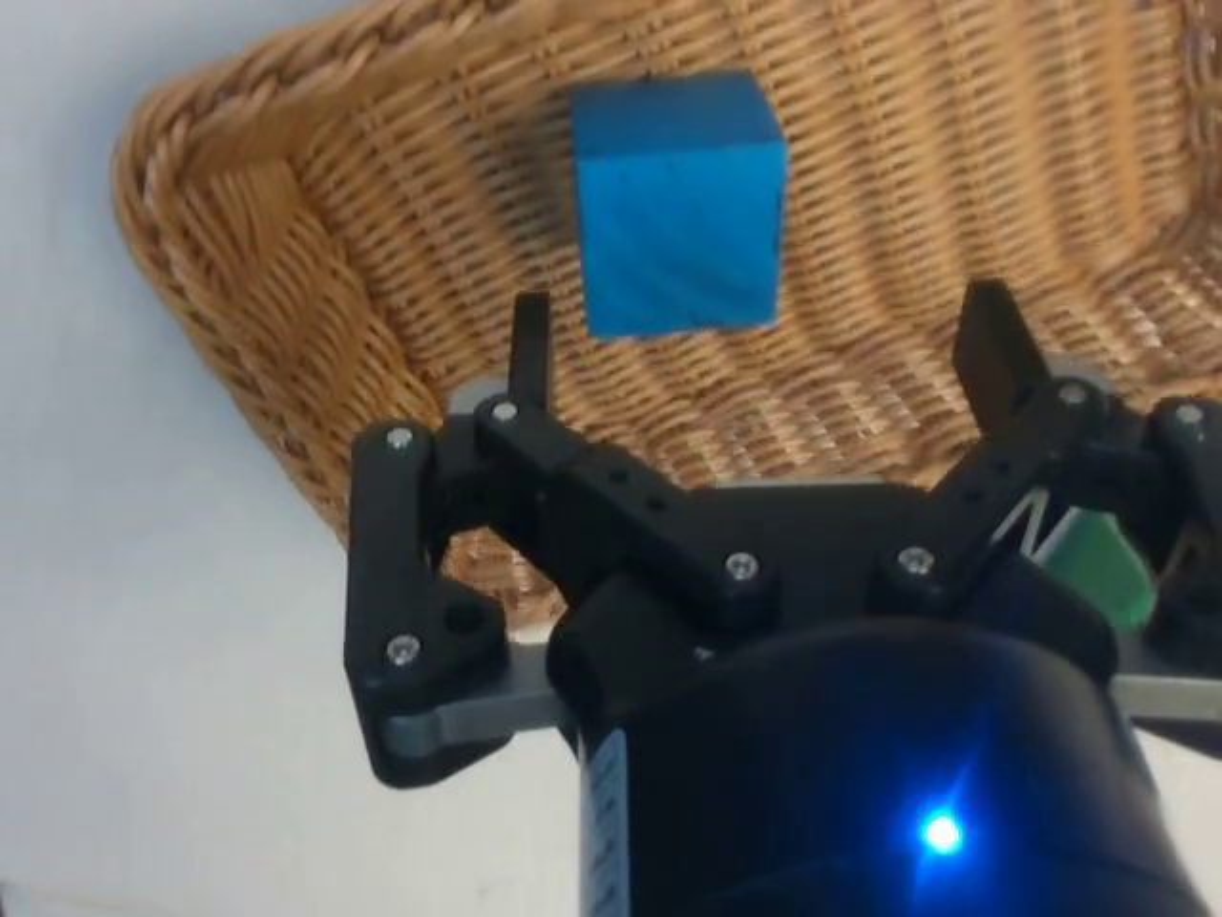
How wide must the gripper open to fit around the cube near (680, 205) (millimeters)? 50 mm
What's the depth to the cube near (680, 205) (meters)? 0.278 m
